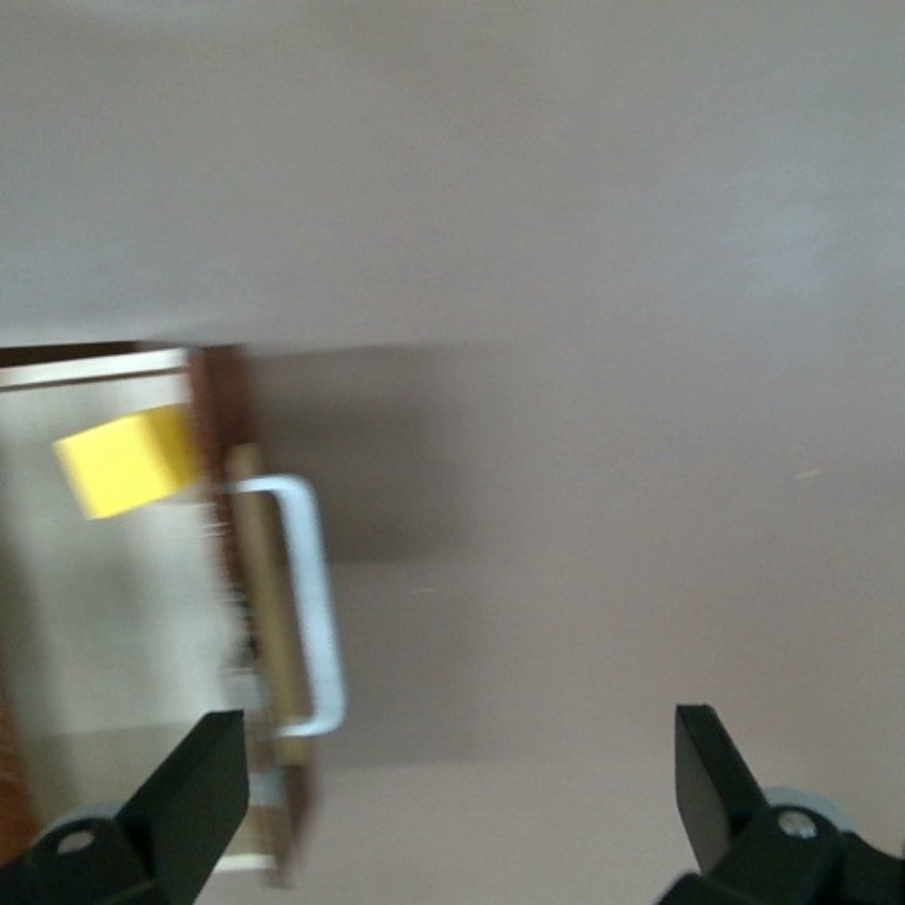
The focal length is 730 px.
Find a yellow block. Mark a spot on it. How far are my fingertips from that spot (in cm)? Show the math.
Where the fingertips would meet: at (462, 721), depth ≈ 16.4 cm
Yellow block: at (125, 462), depth ≈ 38.9 cm
Ahead = object depth − fingertip depth = 38.9 − 16.4 = 22.5 cm
Right of the fingertips ≈ -19.6 cm
Down from the fingertips ≈ -5.6 cm
Distance = √(ahead² + right² + down²) = √(22.5² + (-19.6)² + (-5.6)²) = 30.4 cm
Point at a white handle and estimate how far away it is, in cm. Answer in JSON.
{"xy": [298, 500], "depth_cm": 42.8}
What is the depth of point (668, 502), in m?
0.57
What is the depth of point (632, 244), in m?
0.53
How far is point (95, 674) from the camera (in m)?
0.47
